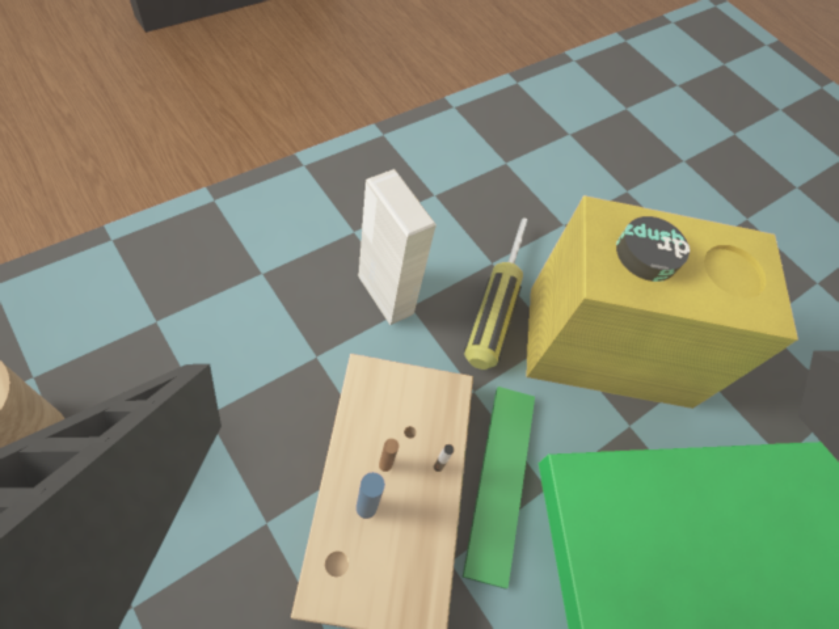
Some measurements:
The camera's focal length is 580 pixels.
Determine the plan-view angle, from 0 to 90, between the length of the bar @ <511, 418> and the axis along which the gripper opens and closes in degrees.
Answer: 77
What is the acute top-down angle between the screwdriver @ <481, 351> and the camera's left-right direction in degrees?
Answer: 71
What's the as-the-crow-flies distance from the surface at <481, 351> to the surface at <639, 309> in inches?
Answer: 3
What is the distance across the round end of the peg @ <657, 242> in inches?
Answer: 1
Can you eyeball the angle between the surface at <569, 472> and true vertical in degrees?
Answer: 90
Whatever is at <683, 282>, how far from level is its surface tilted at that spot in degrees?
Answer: 0
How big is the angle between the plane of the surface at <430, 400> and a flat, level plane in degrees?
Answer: 0
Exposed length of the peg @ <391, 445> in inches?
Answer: 1
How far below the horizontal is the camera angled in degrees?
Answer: 59
